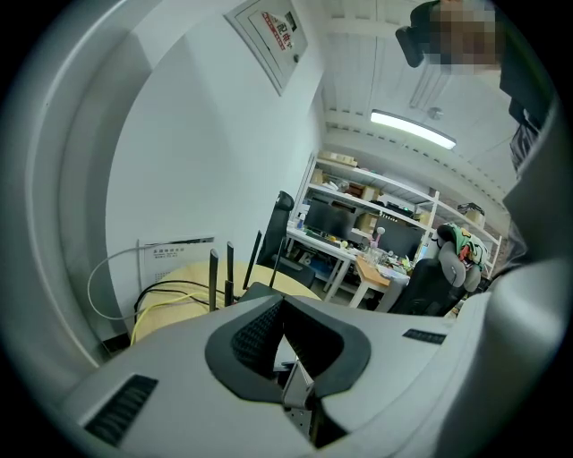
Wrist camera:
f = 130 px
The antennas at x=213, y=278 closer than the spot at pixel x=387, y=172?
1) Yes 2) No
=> 1
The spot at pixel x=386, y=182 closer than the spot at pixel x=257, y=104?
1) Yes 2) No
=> 2
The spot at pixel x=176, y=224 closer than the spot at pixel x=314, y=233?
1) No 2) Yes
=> 2
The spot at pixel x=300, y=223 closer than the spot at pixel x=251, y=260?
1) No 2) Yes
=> 1
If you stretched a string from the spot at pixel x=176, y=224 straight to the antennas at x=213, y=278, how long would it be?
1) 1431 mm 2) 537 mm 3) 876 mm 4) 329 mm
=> 4
